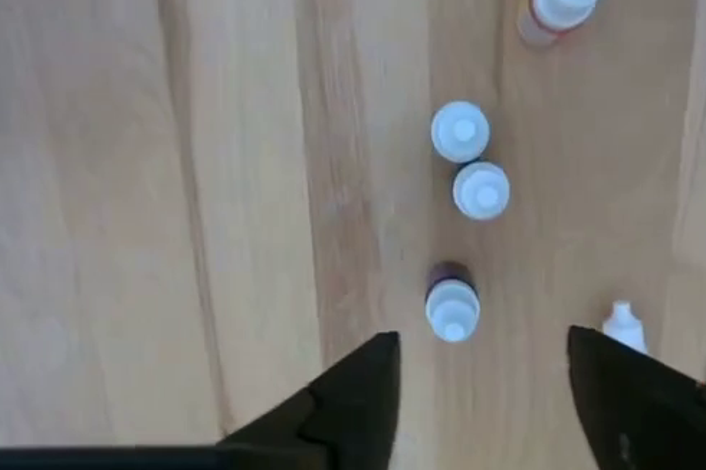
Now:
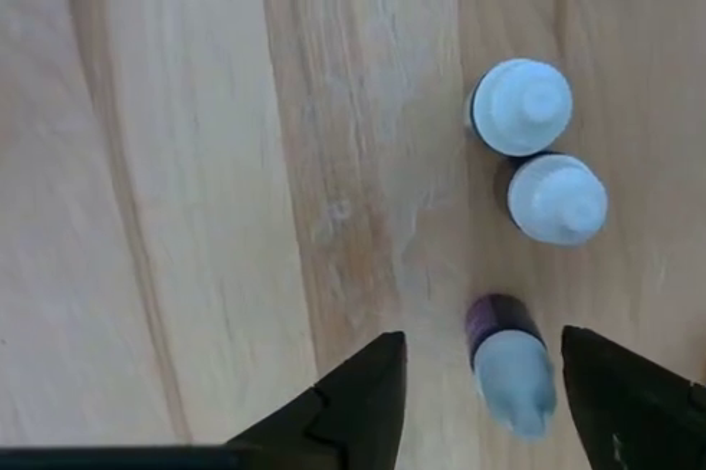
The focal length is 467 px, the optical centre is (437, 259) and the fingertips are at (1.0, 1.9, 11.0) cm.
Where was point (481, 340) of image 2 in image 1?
[433, 286]
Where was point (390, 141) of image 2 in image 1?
[379, 148]
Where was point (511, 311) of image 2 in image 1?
[458, 271]
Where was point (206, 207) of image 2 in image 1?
[246, 191]
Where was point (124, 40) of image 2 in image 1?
[200, 74]
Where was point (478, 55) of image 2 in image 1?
[441, 94]
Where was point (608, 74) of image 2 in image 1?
[530, 111]
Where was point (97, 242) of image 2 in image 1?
[166, 214]
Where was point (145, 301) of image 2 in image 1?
[197, 258]
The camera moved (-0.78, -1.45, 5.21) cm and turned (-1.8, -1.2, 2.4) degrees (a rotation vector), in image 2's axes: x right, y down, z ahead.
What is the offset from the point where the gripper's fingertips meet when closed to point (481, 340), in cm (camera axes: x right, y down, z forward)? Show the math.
In image 1: (433, 286)
Lens distortion: small
Without the rotation = (433, 286) rotated by (1.8, 1.2, -2.4) degrees = (444, 271)
Shift in y = 271 − 340 = -69 px
Pixels from centre = 271 − 259 = 12 px
Depth = (focal length × move down − pixels from centre × move ahead) ÷ shift = (467 × (-1.45) − 12 × 5.21) ÷ (-69) = (-677.15 − 62.52) ÷ (-69) = -739.67 ÷ (-69) = 10.7 cm
Right of the camera = (x − centre x) × depth ÷ focal length = (481 − 437) × 10.7 ÷ 467 = 1.0 cm
Down from the camera = (y − centre y) × depth ÷ focal length = (340 − 259) × 10.7 ÷ 467 = 1.9 cm
Offset = (right, down, depth) − fingertips = (1.0, 1.9, 10.7) − (1.0, 1.9, 11.0) = (0.0, 0.0, -0.3) cm
Would closing now pinch that exact spot? yes
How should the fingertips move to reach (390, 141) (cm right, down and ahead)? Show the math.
In image 1: (379, 148)
Lens distortion: small
Without the rotation = (379, 148) rotated by (1.8, 1.2, -2.4) degrees = (384, 135)
Shift in x = 384 − 390 = -6 px, too small to triangulate
Depth ≈ 11.8 cm
Right of the camera = (x − centre x) × depth ÷ focal length = (390 − 437) × 11.8 ÷ 467 = -1.2 cm
Down from the camera = (y − centre y) × depth ÷ focal length = (141 − 259) × 11.8 ÷ 467 = -3.0 cm
Offset = (right, down, depth) − fingertips = (-1.2, -3.0, 11.8) − (1.0, 1.9, 11.0) = (-2.2, -4.9, 0.8) cm
Would closing now pinch that exact spot? no
